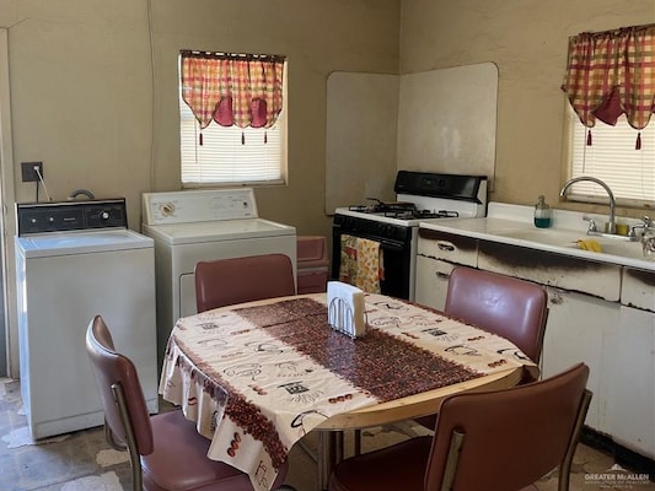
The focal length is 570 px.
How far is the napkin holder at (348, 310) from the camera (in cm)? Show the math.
Edges: (346, 283), (346, 335)
Physical span: about 17.3 cm
Apparent span = 335 - 283 = 52 px
Distance from the camera = focal length * physical span / apparent span = 570 * 17.3 / 52 = 189.6 cm
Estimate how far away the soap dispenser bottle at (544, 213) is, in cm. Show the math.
Edges: (542, 195), (540, 228)
Physical span: about 18.9 cm
Apparent span = sqrt((542 - 540)^2 + (228 - 195)^2) = 33 px
Distance from the camera = focal length * physical span / apparent span = 570 * 18.9 / 33 = 326.5 cm
